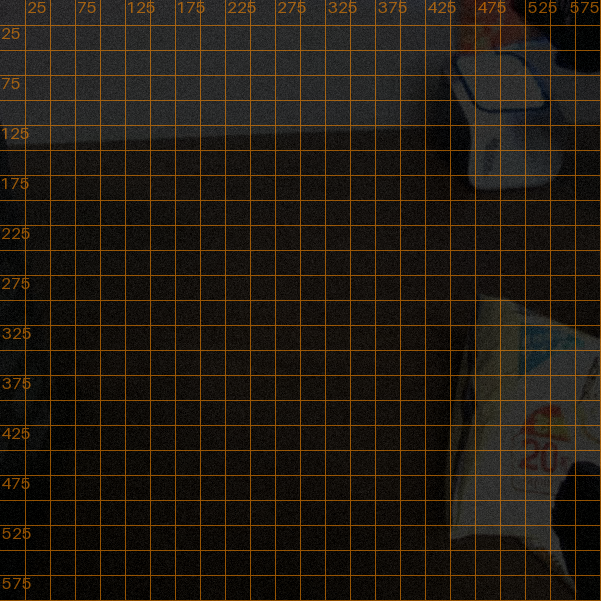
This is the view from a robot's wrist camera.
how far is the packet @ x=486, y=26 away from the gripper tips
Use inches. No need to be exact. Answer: 16 in
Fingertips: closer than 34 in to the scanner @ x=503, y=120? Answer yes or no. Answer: yes
